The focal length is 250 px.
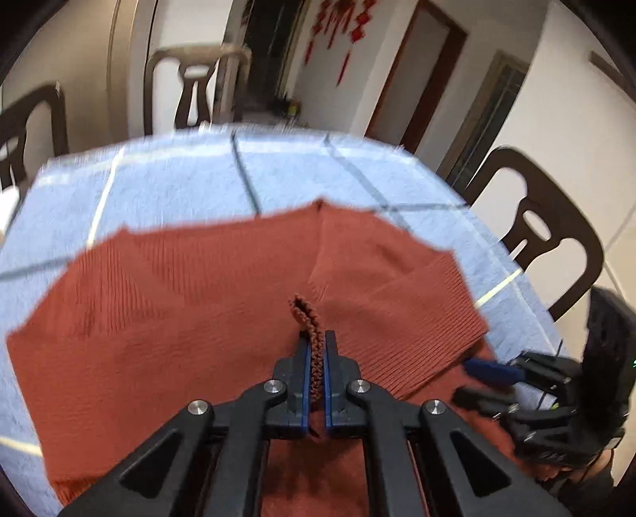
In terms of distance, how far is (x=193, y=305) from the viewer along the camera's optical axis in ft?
0.48

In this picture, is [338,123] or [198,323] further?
[338,123]

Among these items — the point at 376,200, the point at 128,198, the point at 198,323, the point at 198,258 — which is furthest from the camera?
the point at 376,200

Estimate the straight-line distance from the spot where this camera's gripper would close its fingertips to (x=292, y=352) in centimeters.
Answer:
2.4

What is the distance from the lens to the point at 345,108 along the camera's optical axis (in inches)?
78.99

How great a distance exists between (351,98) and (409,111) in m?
0.95

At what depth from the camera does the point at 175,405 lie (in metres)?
0.10

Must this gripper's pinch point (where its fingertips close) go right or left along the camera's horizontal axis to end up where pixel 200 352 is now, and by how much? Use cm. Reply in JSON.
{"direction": "left", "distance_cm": 6.7}

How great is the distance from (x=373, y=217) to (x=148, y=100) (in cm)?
89.1

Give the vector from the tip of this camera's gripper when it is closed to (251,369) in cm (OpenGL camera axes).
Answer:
(-3.6, -2.1, -0.1)

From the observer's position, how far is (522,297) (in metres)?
0.27

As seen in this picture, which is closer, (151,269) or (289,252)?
(151,269)

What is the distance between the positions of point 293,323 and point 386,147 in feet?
1.52

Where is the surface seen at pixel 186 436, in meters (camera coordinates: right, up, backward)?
(-0.036, -0.046, -0.051)

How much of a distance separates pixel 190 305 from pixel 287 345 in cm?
6.9

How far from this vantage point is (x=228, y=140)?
29.4cm

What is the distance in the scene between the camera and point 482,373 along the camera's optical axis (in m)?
0.15

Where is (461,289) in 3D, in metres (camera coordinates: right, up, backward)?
(0.142, -0.016, -0.205)

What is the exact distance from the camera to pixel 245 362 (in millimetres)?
133

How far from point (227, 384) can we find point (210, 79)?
1.00 metres

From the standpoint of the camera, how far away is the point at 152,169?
0.23m

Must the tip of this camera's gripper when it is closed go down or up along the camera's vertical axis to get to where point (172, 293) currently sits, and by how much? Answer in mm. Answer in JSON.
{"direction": "up", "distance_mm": 21}

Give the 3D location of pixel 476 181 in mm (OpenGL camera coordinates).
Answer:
(381, 214, -454)

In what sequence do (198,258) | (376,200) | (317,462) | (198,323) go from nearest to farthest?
(317,462), (198,323), (198,258), (376,200)

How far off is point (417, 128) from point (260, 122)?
1.88 metres

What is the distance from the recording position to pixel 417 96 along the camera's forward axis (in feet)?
7.12

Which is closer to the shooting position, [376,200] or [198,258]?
[198,258]
